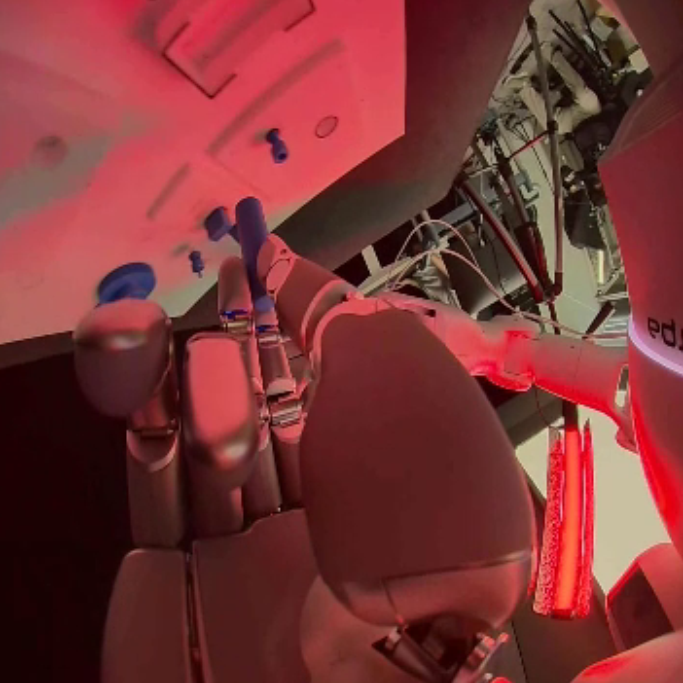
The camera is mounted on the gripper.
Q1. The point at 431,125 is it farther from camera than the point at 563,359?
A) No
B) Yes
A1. A

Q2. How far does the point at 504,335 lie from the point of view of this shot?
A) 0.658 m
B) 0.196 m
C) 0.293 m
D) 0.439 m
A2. D

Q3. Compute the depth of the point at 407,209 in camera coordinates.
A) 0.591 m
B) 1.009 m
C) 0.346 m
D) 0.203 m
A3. A

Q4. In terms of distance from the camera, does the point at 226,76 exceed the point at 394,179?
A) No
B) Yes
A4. A

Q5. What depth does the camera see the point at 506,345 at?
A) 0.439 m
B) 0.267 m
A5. A

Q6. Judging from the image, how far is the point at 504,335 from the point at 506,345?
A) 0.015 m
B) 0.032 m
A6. A

